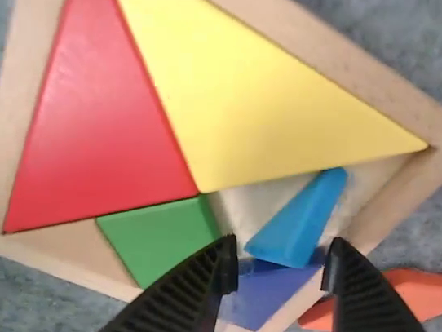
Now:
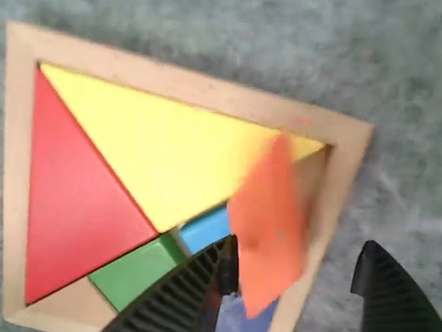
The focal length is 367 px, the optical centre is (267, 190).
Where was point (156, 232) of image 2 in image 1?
[196, 191]
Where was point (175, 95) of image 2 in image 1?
[277, 36]
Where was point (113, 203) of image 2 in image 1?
[152, 147]
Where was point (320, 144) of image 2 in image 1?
[423, 144]
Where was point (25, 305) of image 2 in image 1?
[2, 233]
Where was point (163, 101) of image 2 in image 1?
[258, 40]
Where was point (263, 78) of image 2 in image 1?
[383, 44]
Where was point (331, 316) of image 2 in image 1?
hidden
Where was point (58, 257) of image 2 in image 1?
[60, 190]
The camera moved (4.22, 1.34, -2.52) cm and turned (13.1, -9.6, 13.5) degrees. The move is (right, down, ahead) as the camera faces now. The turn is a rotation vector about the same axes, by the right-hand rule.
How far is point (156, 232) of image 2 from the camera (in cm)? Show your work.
Same point in image 1: (196, 191)
Lens distortion: small
With the camera's turn undone = (196, 191) rotated by (-13.1, 9.6, -13.5) degrees = (269, 285)
Disparity in x = 269 − 156 = 113 px
Pixels from centre = 269 − 267 = 2 px
Depth = (focal length × move right − pixels from centre × move ahead) / disparity = (367 × 4.22 − 2 × (-2.52)) / 113 = (1548.74 − (-5.04)) / 113 = 1553.78 / 113 = 13.8 cm
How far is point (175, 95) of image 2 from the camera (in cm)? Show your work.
Same point in image 1: (277, 36)
Lens distortion: small
With the camera's turn undone = (277, 36) rotated by (-13.1, 9.6, -13.5) degrees = (311, 121)
Disparity in x = 311 − 175 = 136 px
Pixels from centre = 311 − 267 = 44 px
Depth = (focal length × move right − pixels from centre × move ahead) / disparity = (367 × 4.22 − 44 × (-2.52)) / 136 = (1548.74 − (-110.88)) / 136 = 1659.62 / 136 = 12.2 cm
